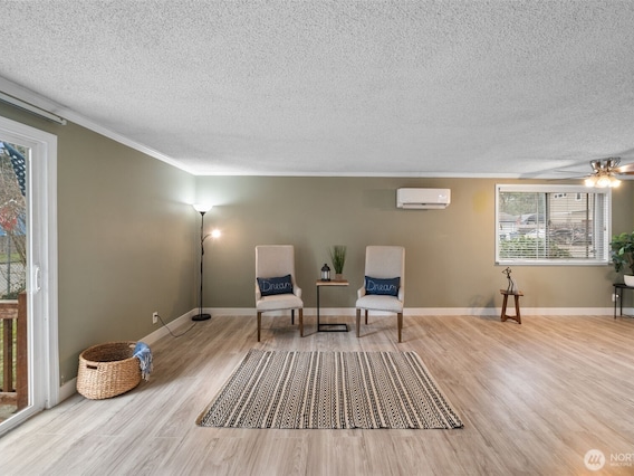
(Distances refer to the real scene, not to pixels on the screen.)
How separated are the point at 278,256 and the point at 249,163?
4.51 feet

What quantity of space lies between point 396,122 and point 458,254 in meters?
2.97

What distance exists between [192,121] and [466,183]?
161 inches

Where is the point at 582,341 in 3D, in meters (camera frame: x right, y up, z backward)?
(3.34, -1.30, -3.47)

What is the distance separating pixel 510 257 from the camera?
4652 mm

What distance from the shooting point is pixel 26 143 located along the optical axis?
219 cm

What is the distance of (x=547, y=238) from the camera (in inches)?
182

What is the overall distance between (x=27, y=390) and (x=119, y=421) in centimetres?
76

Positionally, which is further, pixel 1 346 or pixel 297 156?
pixel 297 156

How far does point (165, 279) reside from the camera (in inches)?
153

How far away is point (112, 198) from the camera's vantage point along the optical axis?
2.94m

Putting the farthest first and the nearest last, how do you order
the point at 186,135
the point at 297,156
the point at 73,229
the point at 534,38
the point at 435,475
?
the point at 297,156 → the point at 186,135 → the point at 73,229 → the point at 435,475 → the point at 534,38

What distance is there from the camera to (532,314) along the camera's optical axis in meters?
4.55

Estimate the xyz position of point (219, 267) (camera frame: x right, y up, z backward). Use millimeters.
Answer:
(-1565, -475, -4724)

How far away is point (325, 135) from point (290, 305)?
2115 mm

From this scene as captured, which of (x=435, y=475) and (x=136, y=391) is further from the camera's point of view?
(x=136, y=391)

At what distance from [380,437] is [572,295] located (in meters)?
4.60

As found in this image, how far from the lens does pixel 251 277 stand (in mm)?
4724

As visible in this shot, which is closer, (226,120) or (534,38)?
(534,38)

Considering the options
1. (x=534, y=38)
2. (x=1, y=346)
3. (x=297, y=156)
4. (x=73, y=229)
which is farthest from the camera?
(x=297, y=156)

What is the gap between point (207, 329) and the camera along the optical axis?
4.13 m

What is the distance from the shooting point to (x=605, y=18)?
47.2 inches

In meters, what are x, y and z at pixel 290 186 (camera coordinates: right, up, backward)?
(-0.41, 0.84, -4.69)
